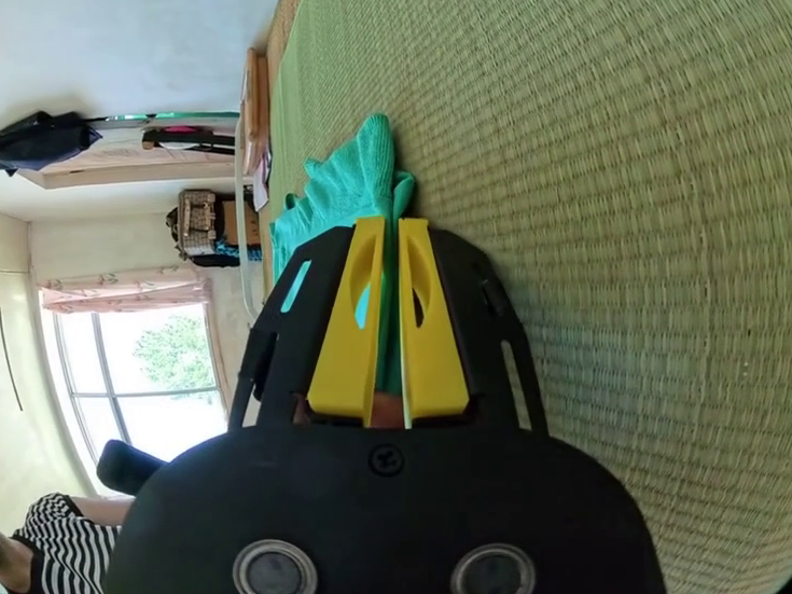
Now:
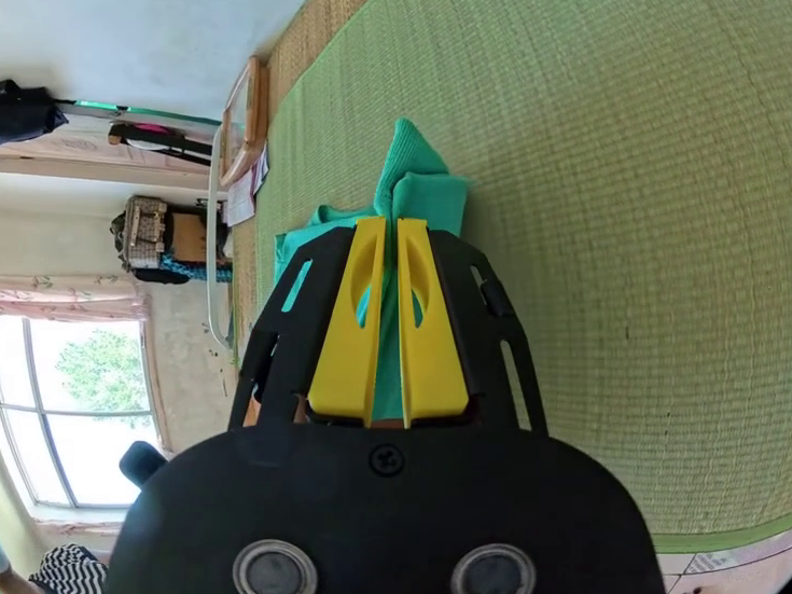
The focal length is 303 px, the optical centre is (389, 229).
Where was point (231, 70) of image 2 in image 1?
[237, 64]
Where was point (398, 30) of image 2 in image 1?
[325, 5]
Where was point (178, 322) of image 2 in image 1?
[238, 302]
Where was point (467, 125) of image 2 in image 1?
[360, 97]
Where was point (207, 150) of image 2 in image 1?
[231, 141]
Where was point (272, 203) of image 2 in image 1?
[275, 189]
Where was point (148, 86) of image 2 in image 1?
[167, 93]
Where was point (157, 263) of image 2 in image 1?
[212, 249]
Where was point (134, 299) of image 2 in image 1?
[195, 284]
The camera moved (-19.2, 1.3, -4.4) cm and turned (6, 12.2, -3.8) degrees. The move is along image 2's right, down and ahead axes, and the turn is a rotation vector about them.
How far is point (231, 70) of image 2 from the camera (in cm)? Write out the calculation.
In image 1: (237, 64)
Lens distortion: too large to triangulate
Estimated depth ≈ 109.8 cm
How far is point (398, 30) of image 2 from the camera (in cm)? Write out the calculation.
In image 1: (325, 5)
Lens distortion: too large to triangulate
Estimated depth ≈ 47.6 cm
